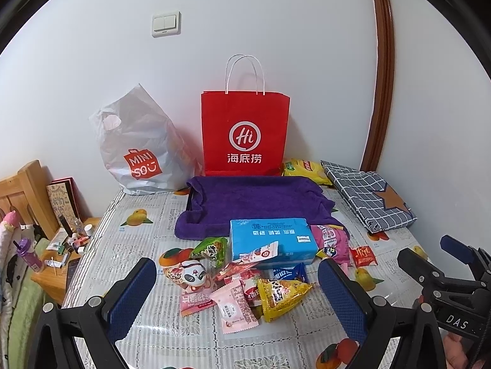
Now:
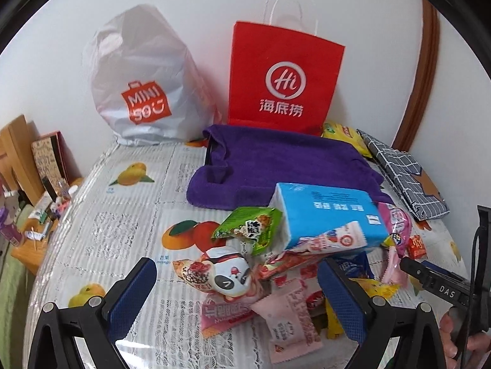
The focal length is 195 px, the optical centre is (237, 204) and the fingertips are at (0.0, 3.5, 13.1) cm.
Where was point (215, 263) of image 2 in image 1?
[185, 268]
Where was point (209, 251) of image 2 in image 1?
[183, 262]
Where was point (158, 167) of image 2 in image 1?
[155, 212]
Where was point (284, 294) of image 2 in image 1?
[229, 288]
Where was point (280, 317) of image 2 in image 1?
[226, 302]
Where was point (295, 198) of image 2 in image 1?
[240, 229]
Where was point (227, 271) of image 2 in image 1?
[191, 272]
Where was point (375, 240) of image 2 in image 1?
[305, 254]
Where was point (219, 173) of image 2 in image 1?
[196, 215]
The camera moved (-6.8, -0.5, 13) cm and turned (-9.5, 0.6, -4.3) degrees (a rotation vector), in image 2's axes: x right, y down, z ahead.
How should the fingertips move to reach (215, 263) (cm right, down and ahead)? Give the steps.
In image 1: (185, 268)
Lens distortion: too large to triangulate
Estimated depth ≈ 15.3 cm
Right of the camera ≈ -1.8 cm
Down from the camera ≈ 4.9 cm
Offset = (right, down, depth) - fingertips = (-1.8, 4.9, 15.3) - (0.0, 3.5, 13.1) = (-1.8, 1.4, 2.2) cm
Between the fingers? no
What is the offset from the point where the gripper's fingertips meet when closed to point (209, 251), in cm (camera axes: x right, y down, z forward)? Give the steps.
In image 1: (183, 262)
Lens distortion: too large to triangulate
Estimated depth ≈ 16.7 cm
Right of the camera ≈ -2.4 cm
Down from the camera ≈ 4.2 cm
Offset = (right, down, depth) - fingertips = (-2.4, 4.2, 16.7) - (0.0, 3.5, 13.1) = (-2.4, 0.7, 3.6) cm
Between the fingers? no
